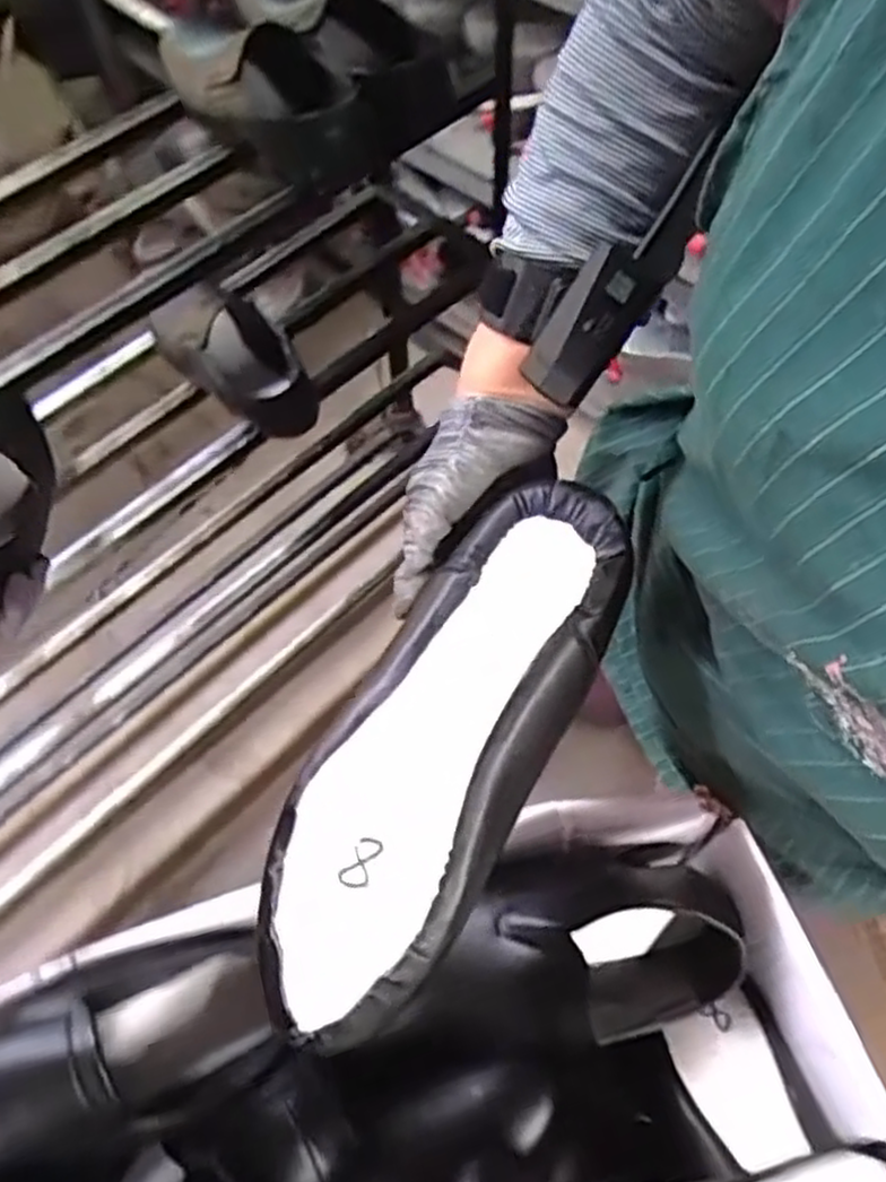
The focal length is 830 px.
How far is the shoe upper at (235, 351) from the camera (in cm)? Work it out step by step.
Edges: (166, 303), (313, 426)
Real span ~ 21.3 cm
Span in the image = sqrt((313 - 166)**2 + (426 - 303)**2) = 192 px
Distance = focal length * real span / span in the image = 830 * 21.3 / 192 = 92.1 cm
